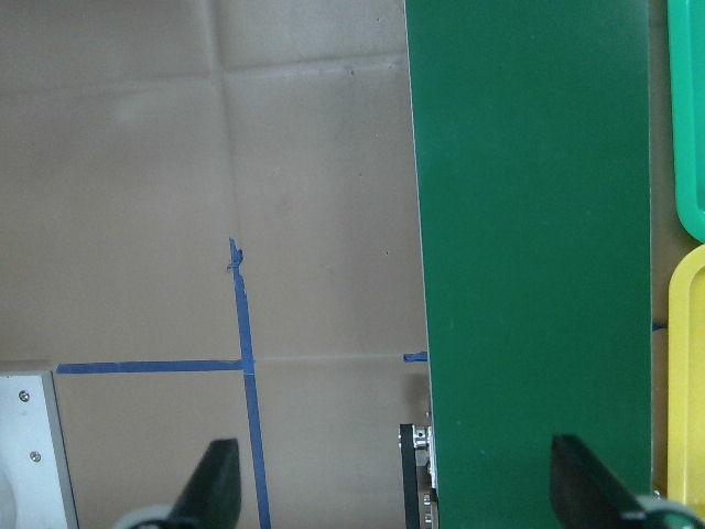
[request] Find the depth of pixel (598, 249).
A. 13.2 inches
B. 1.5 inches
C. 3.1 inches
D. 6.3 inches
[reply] A. 13.2 inches
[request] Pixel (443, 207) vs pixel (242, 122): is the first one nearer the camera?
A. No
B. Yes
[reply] B. Yes
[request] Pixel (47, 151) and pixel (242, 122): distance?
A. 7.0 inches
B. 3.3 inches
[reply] A. 7.0 inches
